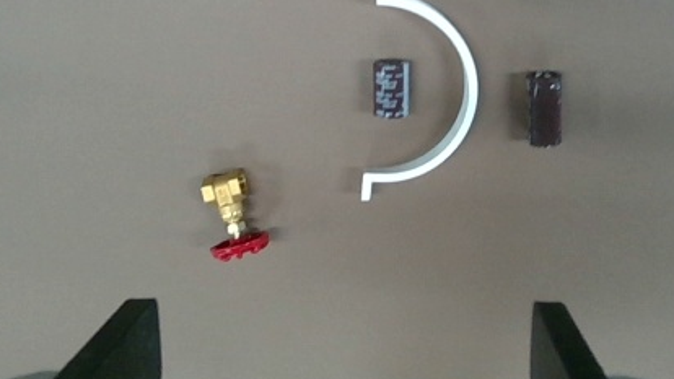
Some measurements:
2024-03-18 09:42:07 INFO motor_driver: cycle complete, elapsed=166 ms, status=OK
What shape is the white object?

A curved arc, like a hook

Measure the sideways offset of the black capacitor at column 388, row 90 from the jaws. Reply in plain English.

The lateral offset of the black capacitor at column 388, row 90 from the gripper fingertips is 1.3 centimeters to the right.

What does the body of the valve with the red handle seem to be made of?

Brass

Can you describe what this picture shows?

A brass valve with a red handle, a curved white piece and two dark cylinders that look like capacitors lie on a plain greyish-brown surface, with dark gripper fingers at the bottom edge.

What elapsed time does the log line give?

166 ms

